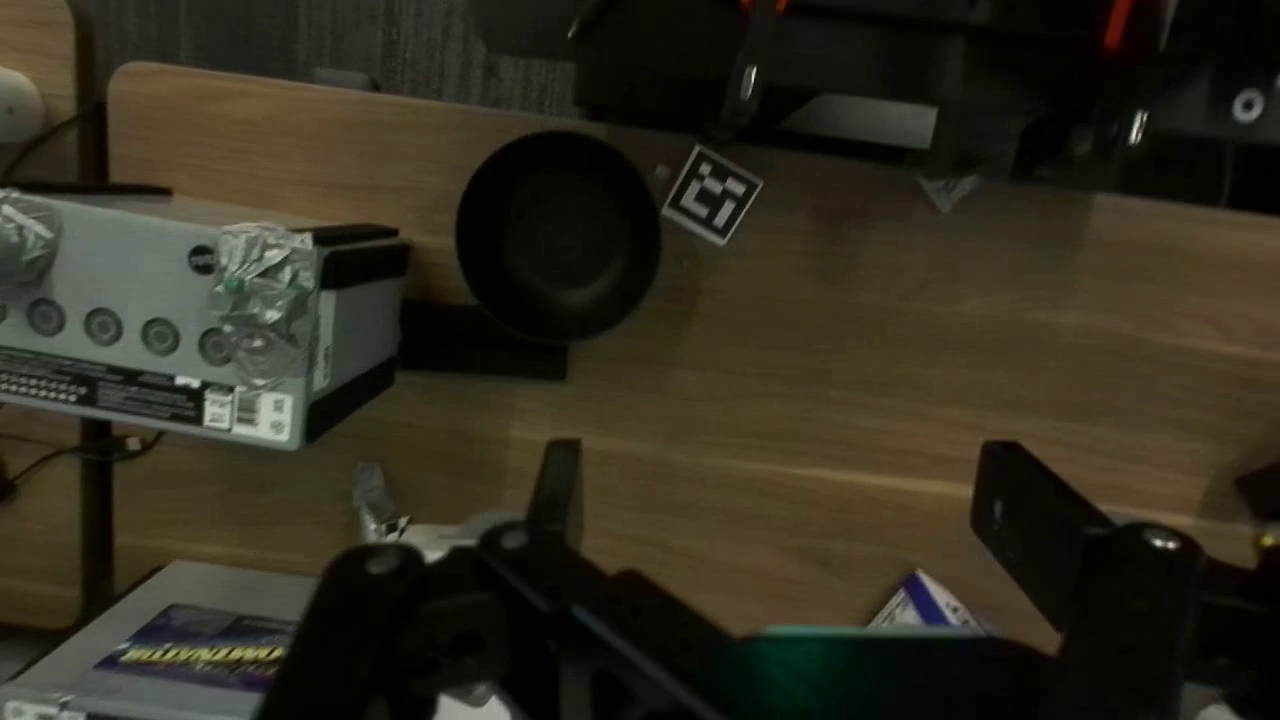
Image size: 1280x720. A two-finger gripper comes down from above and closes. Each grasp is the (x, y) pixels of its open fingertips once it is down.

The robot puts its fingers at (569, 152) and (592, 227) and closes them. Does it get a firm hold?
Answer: No

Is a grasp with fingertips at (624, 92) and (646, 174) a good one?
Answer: No

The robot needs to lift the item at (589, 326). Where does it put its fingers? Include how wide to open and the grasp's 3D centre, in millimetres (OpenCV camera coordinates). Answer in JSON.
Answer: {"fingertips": [[525, 127], [551, 205]], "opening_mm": 68, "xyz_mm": [-90, -170, 630]}

